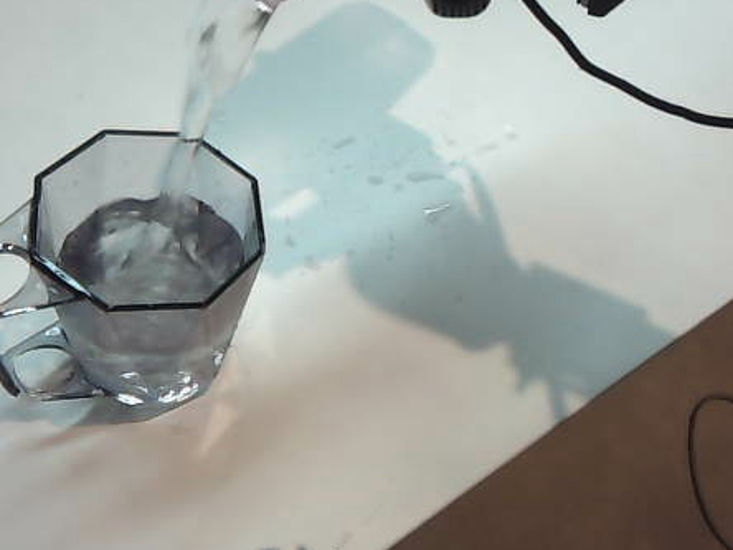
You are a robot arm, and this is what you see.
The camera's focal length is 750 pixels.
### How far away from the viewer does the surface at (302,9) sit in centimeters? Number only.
49.4

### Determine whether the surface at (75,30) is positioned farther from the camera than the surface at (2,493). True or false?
true

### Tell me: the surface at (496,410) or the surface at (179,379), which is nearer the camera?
surface at (179,379)

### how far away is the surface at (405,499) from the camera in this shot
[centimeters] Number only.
33.2

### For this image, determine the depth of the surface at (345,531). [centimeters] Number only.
31.8

